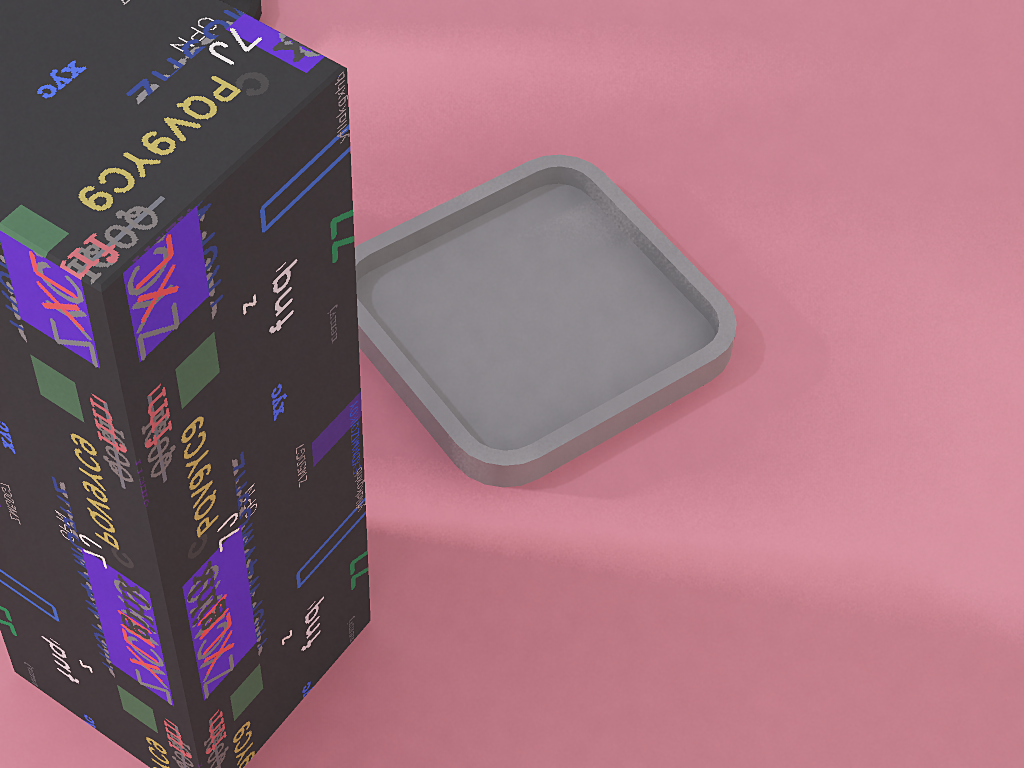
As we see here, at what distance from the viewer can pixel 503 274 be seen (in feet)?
1.984

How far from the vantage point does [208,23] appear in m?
0.372

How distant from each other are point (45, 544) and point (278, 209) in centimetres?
11.2

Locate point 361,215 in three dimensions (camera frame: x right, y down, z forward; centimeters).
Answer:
(-4.8, -5.3, 62.1)

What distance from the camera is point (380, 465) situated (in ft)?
1.851

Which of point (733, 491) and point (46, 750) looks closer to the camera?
point (46, 750)

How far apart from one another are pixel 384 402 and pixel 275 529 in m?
0.135

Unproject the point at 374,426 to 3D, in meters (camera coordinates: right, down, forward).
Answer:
(-0.040, 0.012, 0.572)

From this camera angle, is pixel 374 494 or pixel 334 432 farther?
pixel 374 494

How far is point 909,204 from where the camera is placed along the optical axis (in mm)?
632

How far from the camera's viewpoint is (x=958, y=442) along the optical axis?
57.6cm

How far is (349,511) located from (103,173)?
5.97 inches

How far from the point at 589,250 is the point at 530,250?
0.018 meters

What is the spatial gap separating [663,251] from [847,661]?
0.468 feet

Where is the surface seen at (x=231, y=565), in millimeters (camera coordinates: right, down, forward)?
(-62, 40, 435)

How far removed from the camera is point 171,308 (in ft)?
1.168

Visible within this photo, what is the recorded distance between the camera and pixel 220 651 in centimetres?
45.4

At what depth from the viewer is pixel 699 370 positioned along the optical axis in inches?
22.71

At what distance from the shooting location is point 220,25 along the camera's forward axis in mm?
372

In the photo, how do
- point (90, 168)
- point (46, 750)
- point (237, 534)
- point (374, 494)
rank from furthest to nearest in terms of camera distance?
1. point (374, 494)
2. point (46, 750)
3. point (237, 534)
4. point (90, 168)

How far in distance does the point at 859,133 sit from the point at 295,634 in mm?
275

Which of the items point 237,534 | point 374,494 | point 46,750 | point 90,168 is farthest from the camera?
point 374,494
